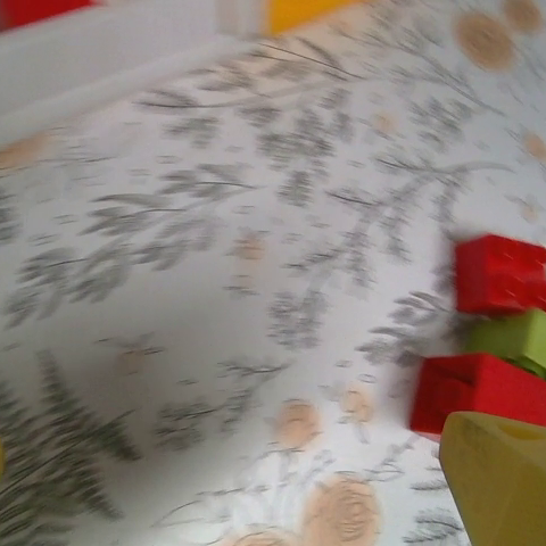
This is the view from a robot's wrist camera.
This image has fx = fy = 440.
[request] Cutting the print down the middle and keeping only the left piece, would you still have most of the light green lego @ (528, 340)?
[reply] no
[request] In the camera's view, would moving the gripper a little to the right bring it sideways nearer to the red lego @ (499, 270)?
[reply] yes
